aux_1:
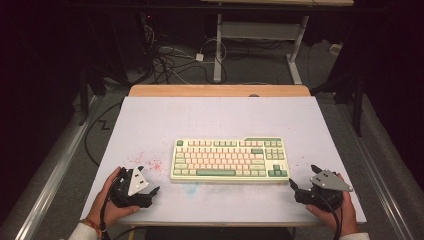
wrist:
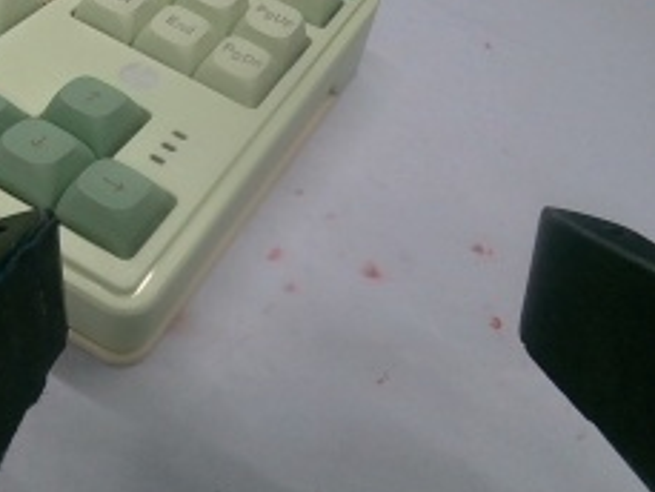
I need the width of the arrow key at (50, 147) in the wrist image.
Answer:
roughly 1.7 centimeters
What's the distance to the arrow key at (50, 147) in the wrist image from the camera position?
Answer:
roughly 13.1 centimeters
